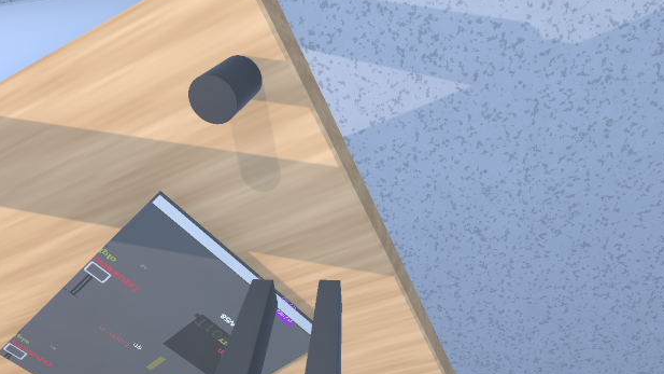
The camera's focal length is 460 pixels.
Question: what sideways move puts the gripper in line with the cylinder at <225, 89>?
Answer: Left 1.8 inches

Question: I'd like the distance from the camera to the book at <150, 319>.
Answer: 12.7 inches

Question: What's the lateral misalignment of the book at <150, 319> relative to the jaws?
Answer: Left 5.4 inches

Question: to reach pixel <119, 38> do the jaws go right?
Answer: No

